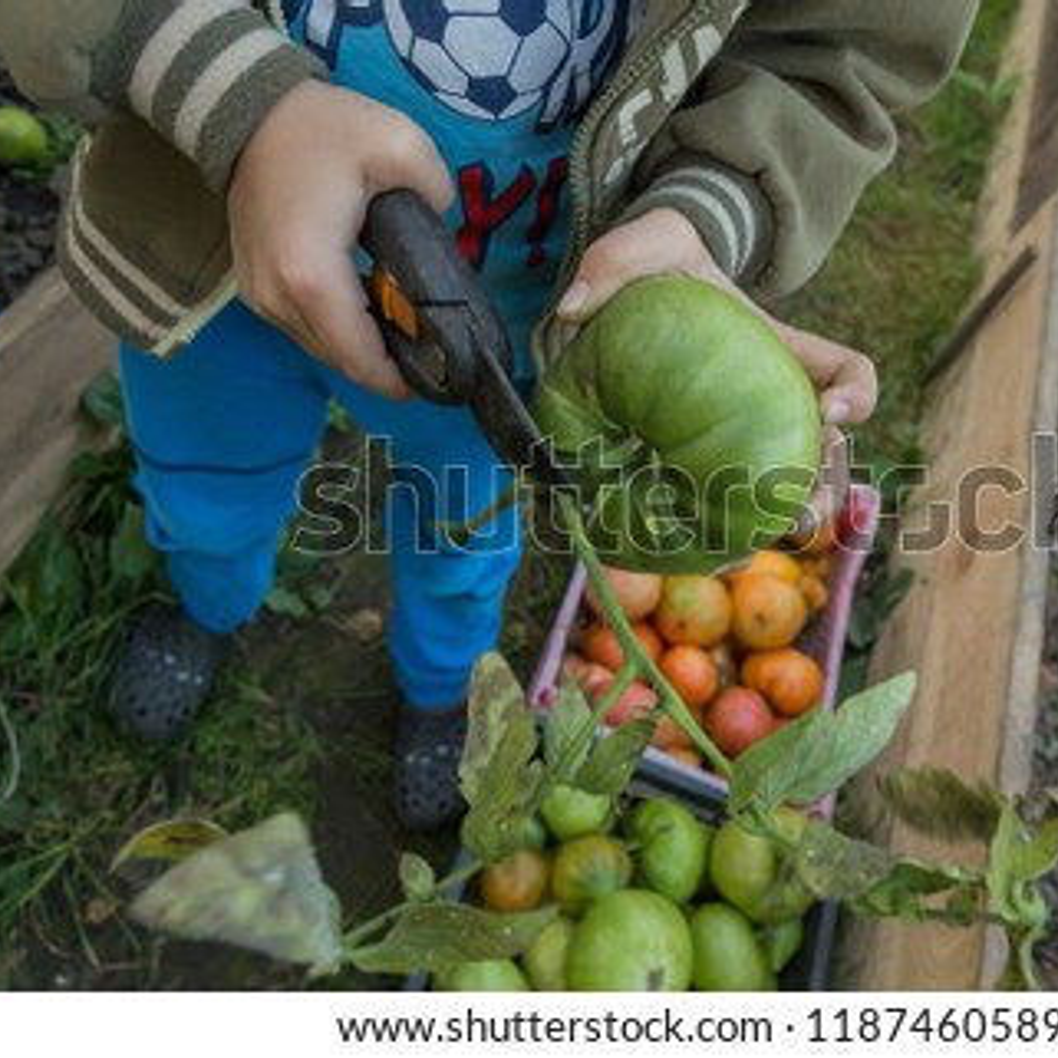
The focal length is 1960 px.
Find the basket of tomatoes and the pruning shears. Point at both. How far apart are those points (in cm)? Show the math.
Basket of tomatoes: at (647, 901), depth ≈ 120.4 cm
Pruning shears: at (449, 331), depth ≈ 84.1 cm
Difference in the image plane ≈ 32.3 cm
Depth difference = 120.4 - 84.1 = 36.3 cm
Straight-line distance = √(difference in the image plane² + depth difference²) = √(32.3² + 36.3²) = 48.6 cm
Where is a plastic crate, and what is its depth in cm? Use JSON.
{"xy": [710, 815], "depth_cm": 133.8}
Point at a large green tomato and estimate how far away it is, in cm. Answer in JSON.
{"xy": [683, 426], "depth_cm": 86.6}
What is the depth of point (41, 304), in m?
1.288
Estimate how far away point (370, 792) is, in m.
1.381
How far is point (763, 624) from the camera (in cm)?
141.2
